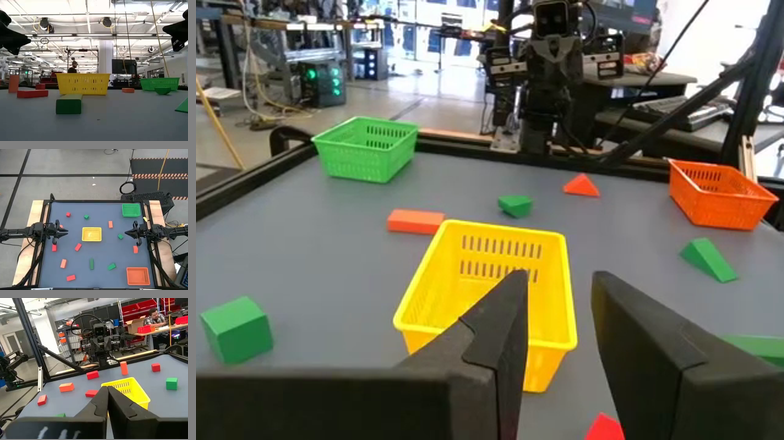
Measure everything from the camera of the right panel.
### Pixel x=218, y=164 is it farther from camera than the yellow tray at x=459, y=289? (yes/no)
Yes.

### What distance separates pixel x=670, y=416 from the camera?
Approximately 6.0 centimetres.

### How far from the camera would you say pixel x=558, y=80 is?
Approximately 51.6 centimetres.

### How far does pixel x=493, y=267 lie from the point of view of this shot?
Approximately 37.8 centimetres.

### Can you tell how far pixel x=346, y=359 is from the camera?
Approximately 28.6 centimetres.

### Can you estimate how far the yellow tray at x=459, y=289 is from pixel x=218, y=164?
Approximately 305.7 centimetres.

